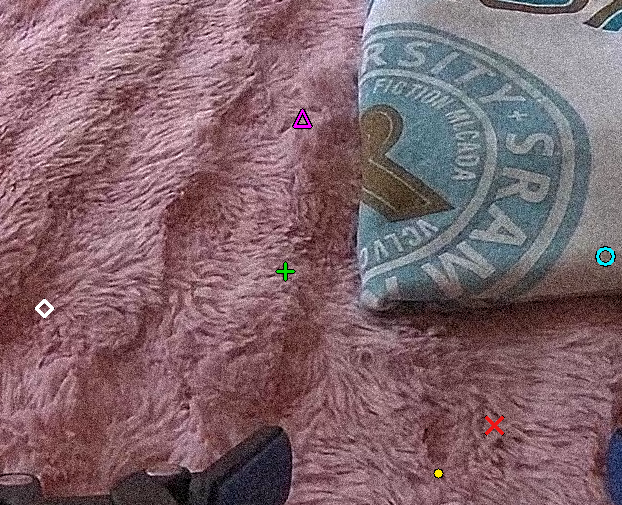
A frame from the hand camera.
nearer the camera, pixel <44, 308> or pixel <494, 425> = pixel <494, 425>
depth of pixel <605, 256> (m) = 0.242
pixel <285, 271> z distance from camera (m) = 0.279
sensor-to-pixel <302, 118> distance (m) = 0.342
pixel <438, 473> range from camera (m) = 0.221
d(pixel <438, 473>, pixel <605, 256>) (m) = 0.102
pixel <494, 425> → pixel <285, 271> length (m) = 0.103
